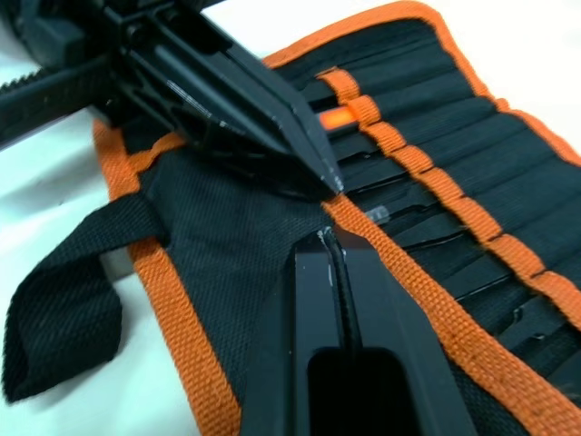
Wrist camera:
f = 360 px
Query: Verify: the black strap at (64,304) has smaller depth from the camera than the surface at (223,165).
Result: Yes.
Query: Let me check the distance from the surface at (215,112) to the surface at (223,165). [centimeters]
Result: 2.2 centimeters.
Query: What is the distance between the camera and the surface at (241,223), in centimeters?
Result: 11.3 centimeters.
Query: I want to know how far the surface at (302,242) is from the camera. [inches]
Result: 3.3 inches.
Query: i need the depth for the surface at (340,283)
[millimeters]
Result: 71 millimeters.
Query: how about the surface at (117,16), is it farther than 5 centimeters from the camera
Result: Yes.
